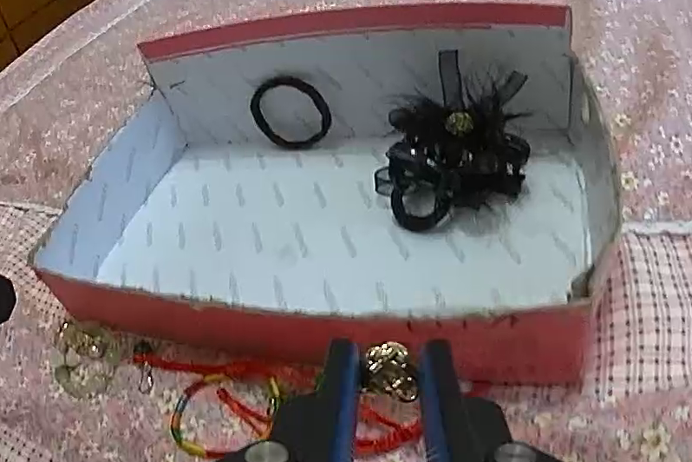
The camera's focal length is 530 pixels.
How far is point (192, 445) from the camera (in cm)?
19.4
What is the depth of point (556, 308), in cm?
16.2
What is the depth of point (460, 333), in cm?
17.6
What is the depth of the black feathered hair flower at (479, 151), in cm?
27.1
